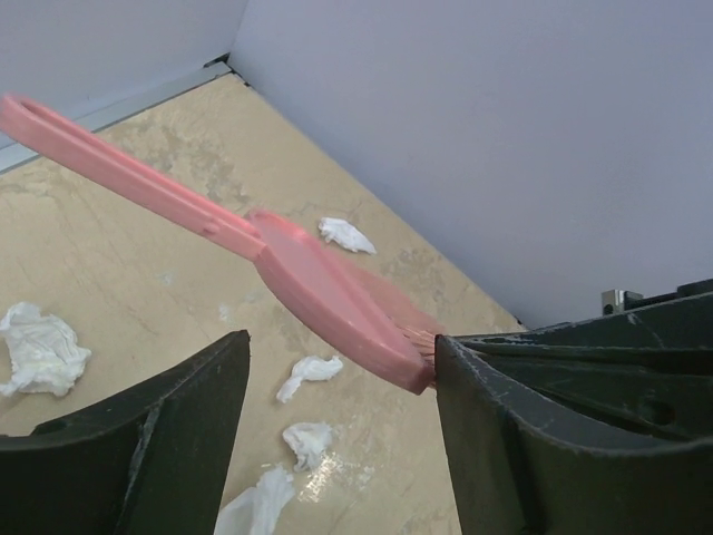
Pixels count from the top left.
Operator: Relative to the camera, is the spot at (84, 21) farther off than the spot at (344, 86)?
Robot: no
Operator: Estimate the camera's range to the spot at (274, 407). Use centimeters. No need to be exact. Reply in plain English.
Robot: Somewhere near 44 centimeters.
Operator: Calculate the distance from the spot at (628, 226) to the spot at (129, 65). Use centimeters. No need to be exact. Reply in plain English.
Robot: Looks like 69 centimeters.
Operator: Which object has the greater depth, the spot at (38, 166) or the spot at (129, 65)? Reply in plain English.
Robot: The farther one is the spot at (129, 65).
Operator: In this picture, how far from the camera is the spot at (495, 89)? Use centimeters. No need to be exact. Reply in plain English.
Robot: Estimated at 57 centimeters.
Operator: For this image, determine the depth of the spot at (628, 226). Use centimeters. No need to be exact. Reply in plain English.
Robot: Its depth is about 60 centimeters.
